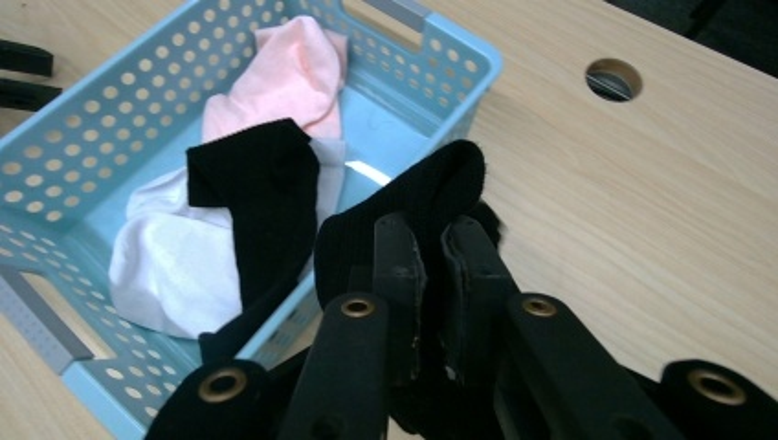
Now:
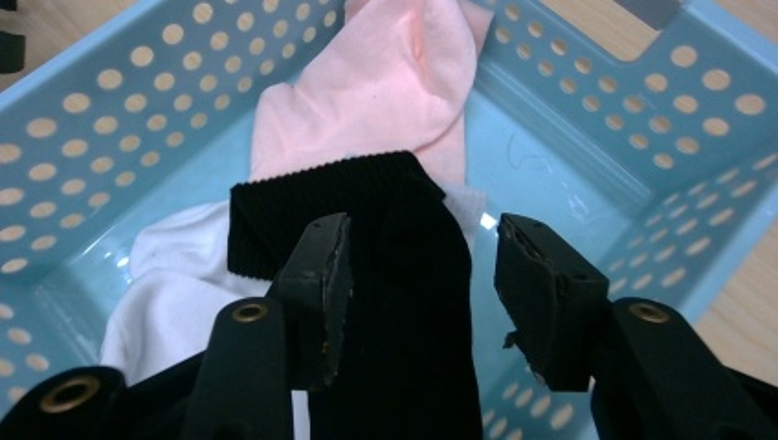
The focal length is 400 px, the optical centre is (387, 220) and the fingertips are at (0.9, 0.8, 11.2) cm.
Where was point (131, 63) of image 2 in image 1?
[122, 82]
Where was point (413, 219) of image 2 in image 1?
[288, 150]
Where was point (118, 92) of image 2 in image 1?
[115, 100]
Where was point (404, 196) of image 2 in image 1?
[283, 139]
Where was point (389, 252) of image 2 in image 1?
[276, 170]
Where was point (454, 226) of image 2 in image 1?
[311, 153]
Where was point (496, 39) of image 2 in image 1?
[355, 53]
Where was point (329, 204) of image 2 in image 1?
[243, 151]
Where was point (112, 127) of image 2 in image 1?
[112, 122]
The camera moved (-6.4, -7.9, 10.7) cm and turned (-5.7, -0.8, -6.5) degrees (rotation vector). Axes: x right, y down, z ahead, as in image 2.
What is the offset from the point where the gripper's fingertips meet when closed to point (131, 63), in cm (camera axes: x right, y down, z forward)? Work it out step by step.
Match in image 1: (122, 82)
Lens distortion: small
Without the rotation = (122, 82) rotated by (5.7, 0.8, 6.5) degrees = (139, 7)
Parallax in y = 7 − 63 = -56 px
Pixels from centre = 7 − 220 = -213 px
Depth = (focal length × move down − pixels from centre × move ahead) ÷ parallax = (400 × (-7.9) − (-213) × 10.7) ÷ (-56) = (-3160 − (-2279.1)) ÷ (-56) = -880.9 ÷ (-56) = 15.7 cm
Right of the camera ≈ -10.2 cm
Down from the camera ≈ -6.3 cm
From the fingertips = (right, down, depth) − fingertips = (-10.2, -6.3, 15.7) − (0.9, 0.8, 11.2) = (-11.1, -7.1, 4.5) cm
If I closed now, would that point be between the fingertips? no
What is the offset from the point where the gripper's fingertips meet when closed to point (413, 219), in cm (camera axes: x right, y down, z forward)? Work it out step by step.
Match in image 1: (288, 150)
Lens distortion: small
Without the rotation = (288, 150) rotated by (5.7, 0.8, 6.5) degrees = (303, 98)
Parallax in y = 98 − 219 = -121 px
Pixels from centre = 98 − 220 = -122 px
Depth = (focal length × move down − pixels from centre × move ahead) ÷ parallax = (400 × (-7.9) − (-122) × 10.7) ÷ (-121) = (-3160 − (-1305.4)) ÷ (-121) = -1854.6 ÷ (-121) = 15.3 cm
Right of the camera = (x − centre x) × depth ÷ focal length = (413 − 387) × 15.3 ÷ 400 = 1.0 cm
Down from the camera = (y − centre y) × depth ÷ focal length = (219 − 220) × 15.3 ÷ 400 = 0.0 cm
From the fingertips = (right, down, depth) − fingertips = (1.0, 0.0, 15.3) − (0.9, 0.8, 11.2) = (0.1, -0.8, 4.1) cm
If I closed now, would that point be between the fingertips? no
